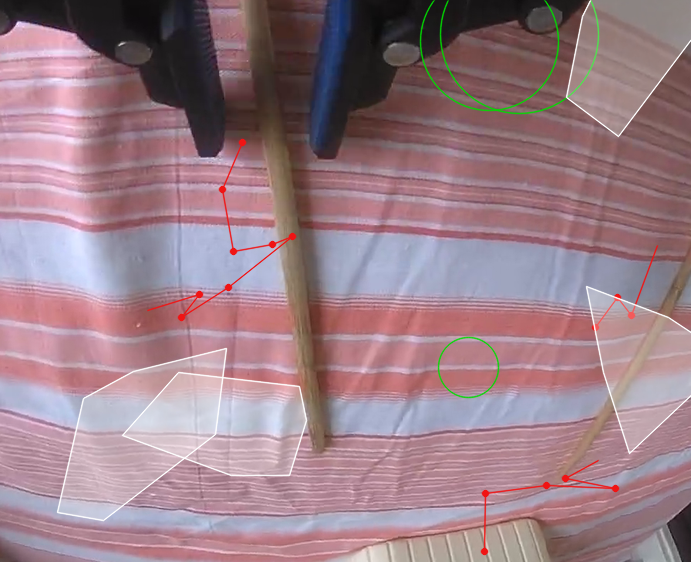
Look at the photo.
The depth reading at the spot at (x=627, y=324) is 0.200 meters.
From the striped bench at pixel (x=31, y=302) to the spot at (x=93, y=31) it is 0.118 meters.
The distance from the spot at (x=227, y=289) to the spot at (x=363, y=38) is 0.101 meters.
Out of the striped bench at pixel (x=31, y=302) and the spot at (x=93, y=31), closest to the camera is the spot at (x=93, y=31).
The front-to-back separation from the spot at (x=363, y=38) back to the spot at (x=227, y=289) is 0.079 meters.
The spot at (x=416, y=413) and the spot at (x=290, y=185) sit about 0.126 meters from each other.
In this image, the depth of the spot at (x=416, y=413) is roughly 0.212 meters.
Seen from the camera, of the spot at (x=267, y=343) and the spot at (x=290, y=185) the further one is the spot at (x=267, y=343).
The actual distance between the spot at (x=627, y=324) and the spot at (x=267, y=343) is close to 0.168 meters.
